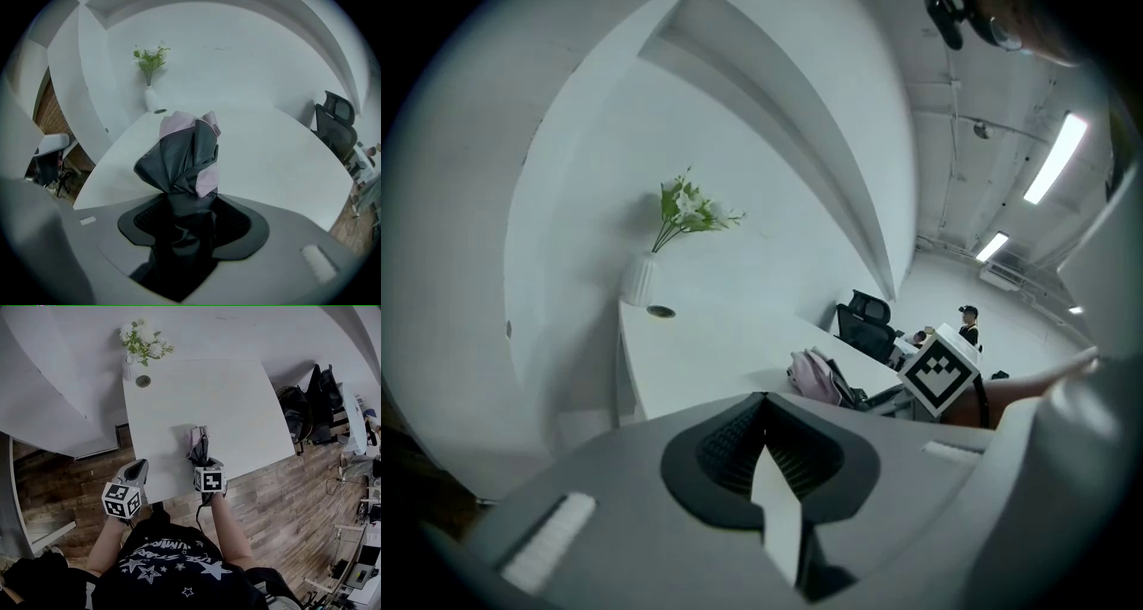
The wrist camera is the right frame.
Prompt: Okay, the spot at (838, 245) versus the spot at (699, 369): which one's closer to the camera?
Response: The spot at (699, 369)

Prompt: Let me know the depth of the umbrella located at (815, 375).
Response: 24.8 centimetres

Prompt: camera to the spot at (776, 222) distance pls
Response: 62.4 centimetres

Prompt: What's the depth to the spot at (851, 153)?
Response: 52.1 centimetres

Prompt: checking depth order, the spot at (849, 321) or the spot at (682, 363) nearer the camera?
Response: The spot at (682, 363)

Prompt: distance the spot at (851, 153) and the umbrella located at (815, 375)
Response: 77.4 centimetres

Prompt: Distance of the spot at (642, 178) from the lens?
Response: 30.6 centimetres

